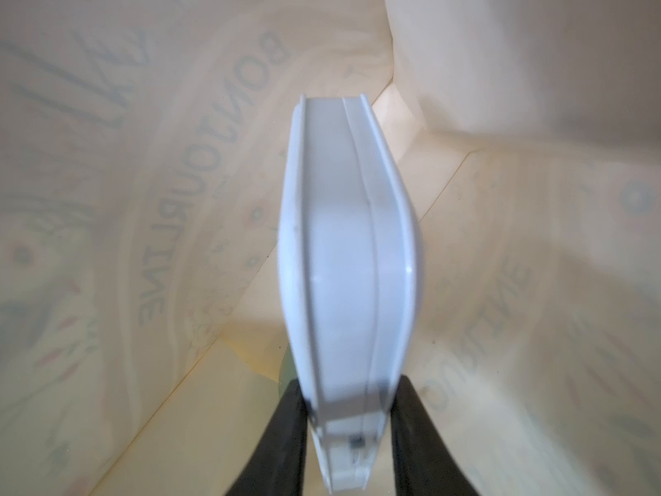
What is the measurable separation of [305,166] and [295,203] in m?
0.014

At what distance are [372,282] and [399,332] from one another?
1.6 cm

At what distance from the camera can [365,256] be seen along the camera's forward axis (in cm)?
6.2

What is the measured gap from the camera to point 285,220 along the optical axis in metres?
0.063

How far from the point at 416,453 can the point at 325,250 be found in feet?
0.166

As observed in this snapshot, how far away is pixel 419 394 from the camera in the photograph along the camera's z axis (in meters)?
0.254

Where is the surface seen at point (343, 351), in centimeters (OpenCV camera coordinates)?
(0.4, 2.4, 7.0)

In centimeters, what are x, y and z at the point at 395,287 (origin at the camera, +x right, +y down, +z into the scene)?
(1.5, 0.9, 6.4)

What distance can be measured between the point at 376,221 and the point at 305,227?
0.016 meters

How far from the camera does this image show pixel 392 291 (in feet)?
0.210

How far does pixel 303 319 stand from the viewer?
0.064 metres

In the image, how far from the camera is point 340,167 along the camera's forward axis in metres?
0.073

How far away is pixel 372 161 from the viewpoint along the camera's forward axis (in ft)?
0.247

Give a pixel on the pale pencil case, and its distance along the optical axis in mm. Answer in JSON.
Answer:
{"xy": [345, 257], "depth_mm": 62}

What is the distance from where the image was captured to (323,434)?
0.288 ft
